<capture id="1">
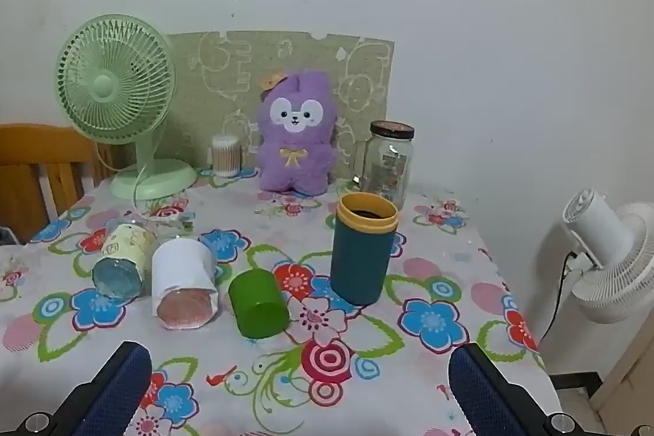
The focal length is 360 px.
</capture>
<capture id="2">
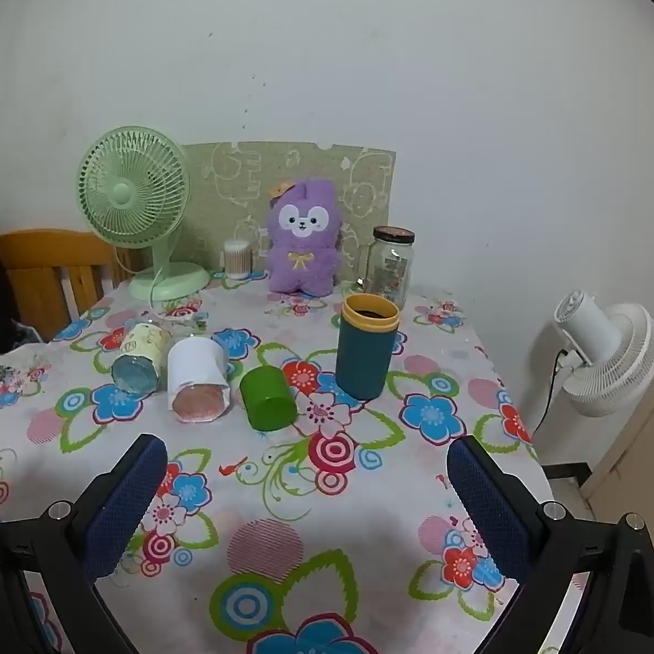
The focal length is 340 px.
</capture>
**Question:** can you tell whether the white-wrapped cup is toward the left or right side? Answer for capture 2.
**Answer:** Left.

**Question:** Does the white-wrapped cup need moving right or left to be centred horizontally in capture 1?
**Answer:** Right.

